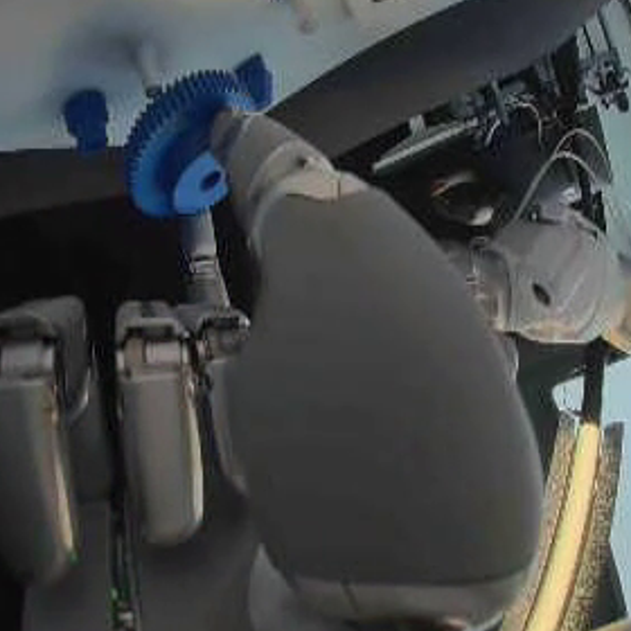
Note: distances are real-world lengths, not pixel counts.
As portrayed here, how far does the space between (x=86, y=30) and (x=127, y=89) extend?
0.049 meters

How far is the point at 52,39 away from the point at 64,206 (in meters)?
0.222

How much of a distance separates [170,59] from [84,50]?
0.152 ft

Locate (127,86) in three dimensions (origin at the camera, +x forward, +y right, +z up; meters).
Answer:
(0.116, -0.094, 0.092)

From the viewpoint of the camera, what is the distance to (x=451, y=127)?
4.393 feet

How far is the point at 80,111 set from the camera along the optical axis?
101 millimetres

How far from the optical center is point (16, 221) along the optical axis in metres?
0.175

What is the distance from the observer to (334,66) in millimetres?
209

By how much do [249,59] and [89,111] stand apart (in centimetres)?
9.5

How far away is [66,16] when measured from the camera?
60mm

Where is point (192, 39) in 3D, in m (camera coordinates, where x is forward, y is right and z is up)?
(0.112, -0.056, 0.105)

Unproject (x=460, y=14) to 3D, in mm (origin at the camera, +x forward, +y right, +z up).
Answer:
(184, 126, 189)

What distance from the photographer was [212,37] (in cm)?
11.7

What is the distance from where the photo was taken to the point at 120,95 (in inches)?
4.71

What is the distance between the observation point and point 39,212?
0.633ft

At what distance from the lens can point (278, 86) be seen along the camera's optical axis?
0.203 m

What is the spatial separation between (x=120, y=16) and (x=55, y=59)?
3.1 centimetres
